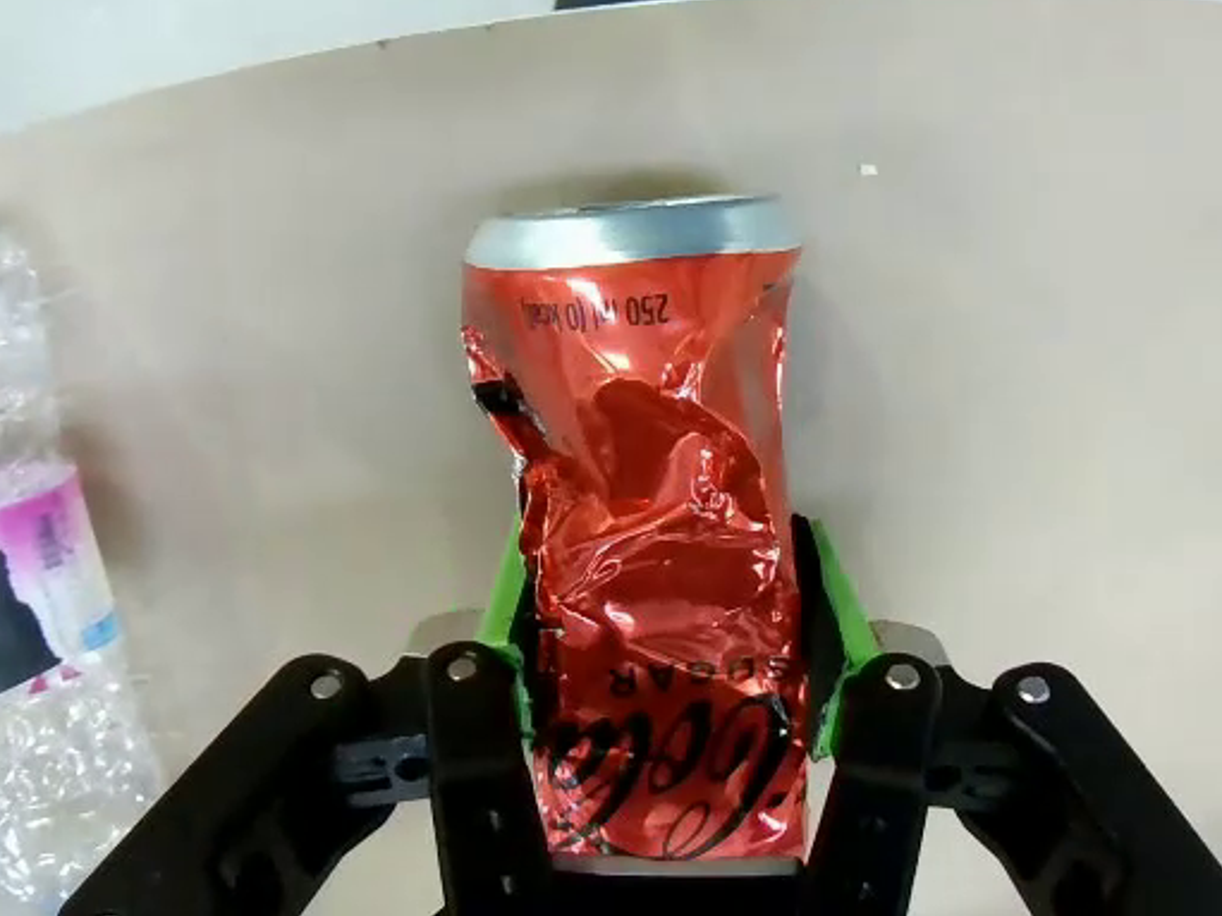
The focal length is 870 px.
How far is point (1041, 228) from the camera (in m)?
0.154
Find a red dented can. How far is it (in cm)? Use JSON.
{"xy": [622, 333], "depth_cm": 11.0}
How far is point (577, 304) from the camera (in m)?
0.110
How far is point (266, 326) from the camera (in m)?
0.153
